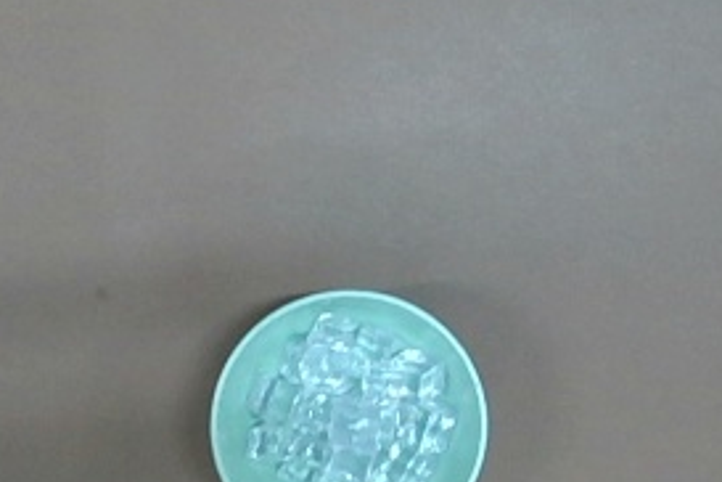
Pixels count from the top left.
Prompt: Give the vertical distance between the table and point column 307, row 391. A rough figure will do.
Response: Its height is 0.03 m.

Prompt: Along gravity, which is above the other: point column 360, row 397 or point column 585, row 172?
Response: It's point column 360, row 397.

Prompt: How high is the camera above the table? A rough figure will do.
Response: It's 0.54 m up.

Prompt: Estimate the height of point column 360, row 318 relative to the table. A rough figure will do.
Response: Its height is 0.02 m.

